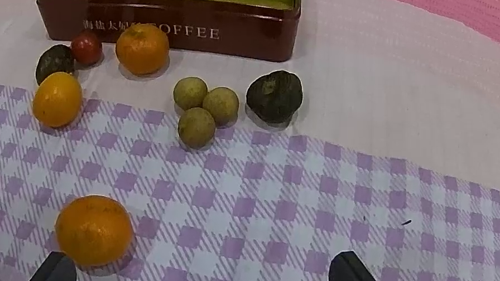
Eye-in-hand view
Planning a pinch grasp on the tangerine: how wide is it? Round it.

4 centimetres

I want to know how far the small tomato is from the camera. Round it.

25 centimetres

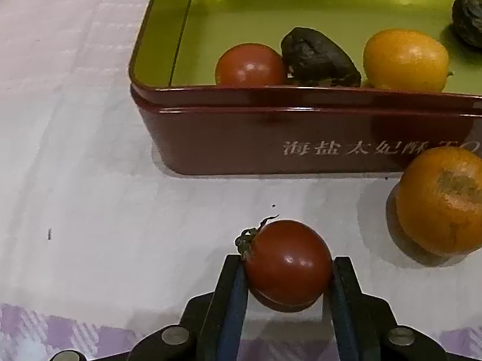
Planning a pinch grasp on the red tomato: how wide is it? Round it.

3 centimetres

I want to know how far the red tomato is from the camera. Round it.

11 centimetres

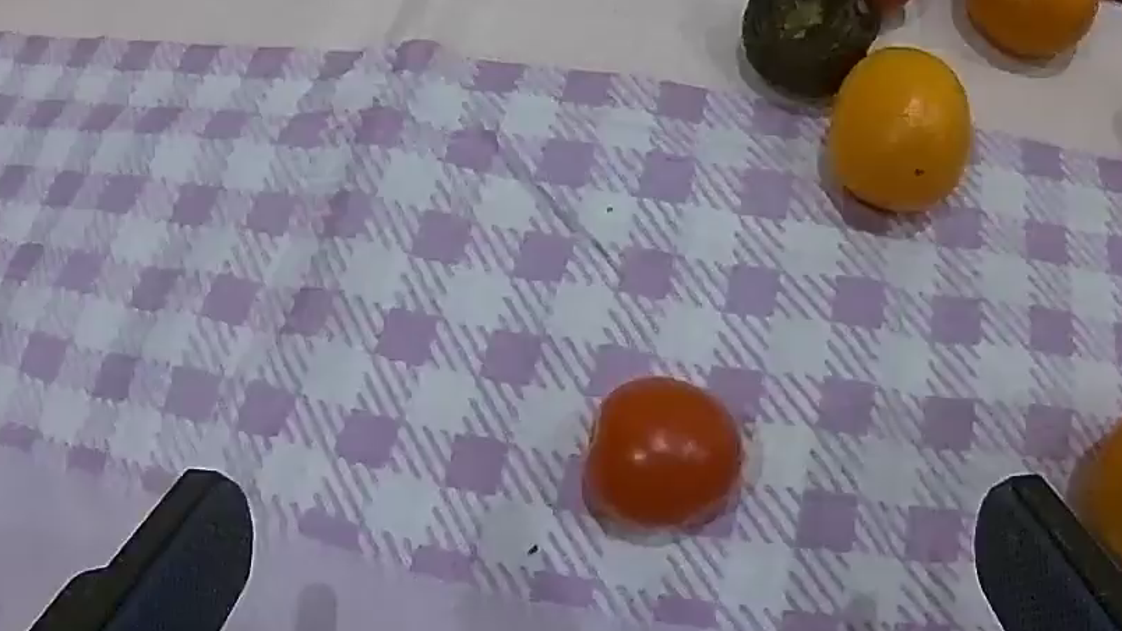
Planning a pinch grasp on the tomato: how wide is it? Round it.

3 centimetres

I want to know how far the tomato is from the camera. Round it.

16 centimetres

